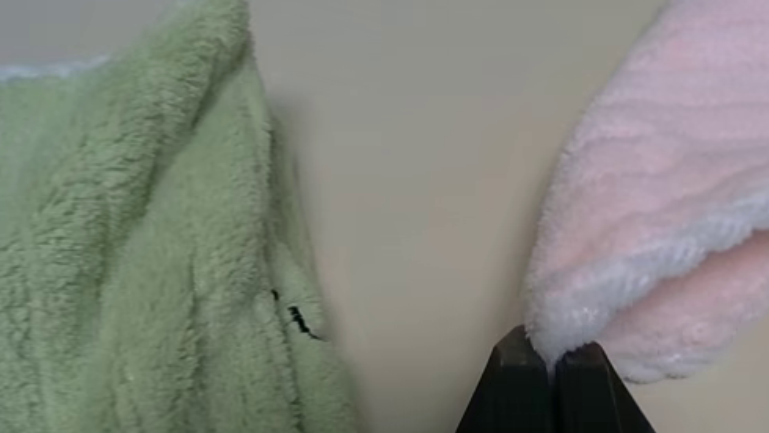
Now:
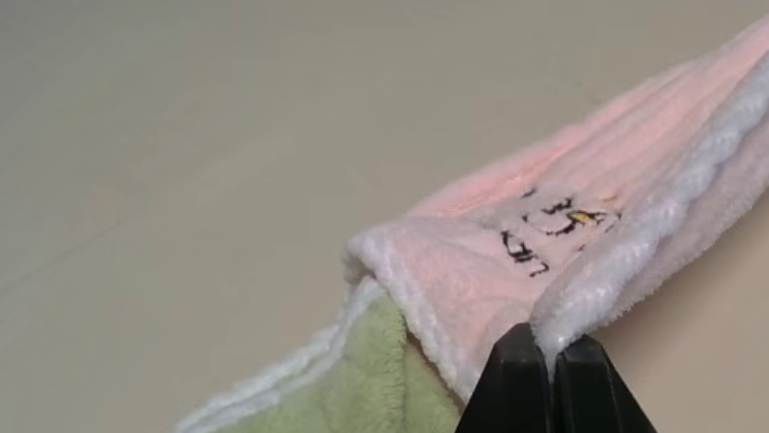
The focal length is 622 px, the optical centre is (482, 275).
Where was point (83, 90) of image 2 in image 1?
out of view
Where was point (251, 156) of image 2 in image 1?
out of view
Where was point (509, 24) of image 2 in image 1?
out of view
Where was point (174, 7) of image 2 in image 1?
out of view
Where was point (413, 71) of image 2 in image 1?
out of view
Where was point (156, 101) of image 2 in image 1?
out of view
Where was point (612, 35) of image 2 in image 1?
out of view
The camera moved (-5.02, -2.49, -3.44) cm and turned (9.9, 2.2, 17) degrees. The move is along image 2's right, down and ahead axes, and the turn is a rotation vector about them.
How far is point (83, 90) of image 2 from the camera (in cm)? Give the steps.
In image 1: out of view, so can't triangulate
Depth by eye ~ 44.7 cm
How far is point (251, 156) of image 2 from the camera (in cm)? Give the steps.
In image 1: out of view, so can't triangulate
Depth by eye ~ 34.7 cm
